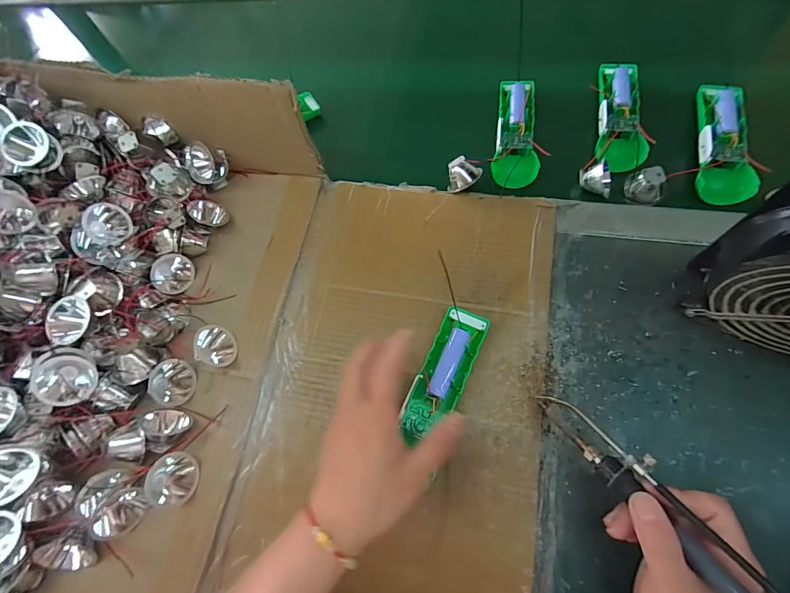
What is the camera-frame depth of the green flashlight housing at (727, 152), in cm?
38.9
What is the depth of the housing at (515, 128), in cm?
44.1
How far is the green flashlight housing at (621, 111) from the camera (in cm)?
42.1
